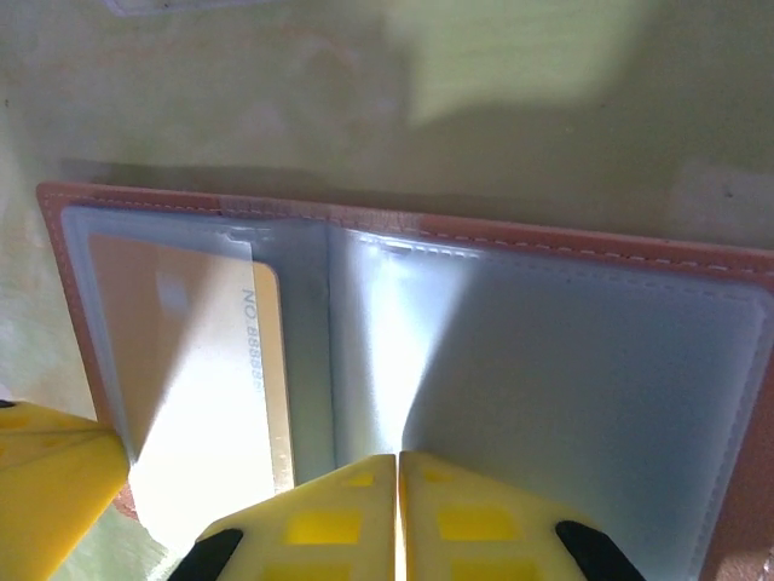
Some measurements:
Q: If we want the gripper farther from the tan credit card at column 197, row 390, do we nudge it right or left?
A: right
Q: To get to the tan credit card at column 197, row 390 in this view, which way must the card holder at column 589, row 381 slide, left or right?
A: left
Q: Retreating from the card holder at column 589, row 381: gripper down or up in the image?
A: down
